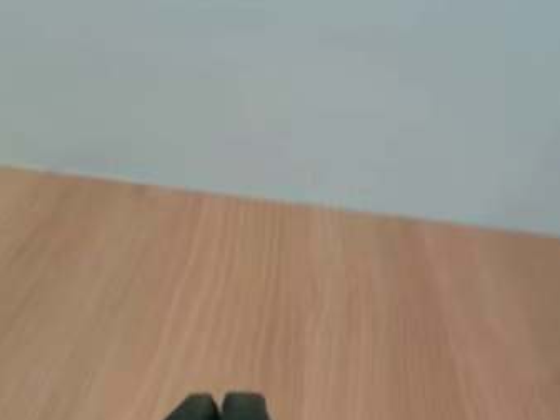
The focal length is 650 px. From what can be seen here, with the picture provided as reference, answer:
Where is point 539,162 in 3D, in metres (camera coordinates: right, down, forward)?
(0.193, -0.035, 0.479)

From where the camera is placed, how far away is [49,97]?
47.3 centimetres

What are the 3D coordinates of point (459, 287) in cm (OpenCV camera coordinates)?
(12.0, 5.2, 42.8)

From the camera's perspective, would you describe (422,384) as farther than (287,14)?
No

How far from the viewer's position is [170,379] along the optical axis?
0.322 m

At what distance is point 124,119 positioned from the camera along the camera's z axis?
18.82 inches

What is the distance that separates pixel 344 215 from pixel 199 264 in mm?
132

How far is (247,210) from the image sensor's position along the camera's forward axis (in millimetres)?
488

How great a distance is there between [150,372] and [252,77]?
22.4cm

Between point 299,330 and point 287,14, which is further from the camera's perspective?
point 287,14

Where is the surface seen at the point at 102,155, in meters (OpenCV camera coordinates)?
(-0.134, -0.041, 0.494)

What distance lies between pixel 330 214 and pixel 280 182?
0.045 m

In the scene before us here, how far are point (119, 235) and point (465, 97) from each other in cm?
25.8

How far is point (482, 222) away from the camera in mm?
507

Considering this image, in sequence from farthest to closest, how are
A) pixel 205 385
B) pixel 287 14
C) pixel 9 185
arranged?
pixel 9 185 > pixel 287 14 > pixel 205 385

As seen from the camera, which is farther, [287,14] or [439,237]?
[439,237]

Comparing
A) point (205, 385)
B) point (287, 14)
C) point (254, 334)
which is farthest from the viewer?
point (287, 14)

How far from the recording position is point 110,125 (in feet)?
1.580

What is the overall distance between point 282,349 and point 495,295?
0.161 m

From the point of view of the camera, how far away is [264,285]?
0.404 meters

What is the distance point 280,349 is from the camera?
13.90 inches

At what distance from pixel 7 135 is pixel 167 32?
15.0 cm

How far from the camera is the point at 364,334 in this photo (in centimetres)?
37.2
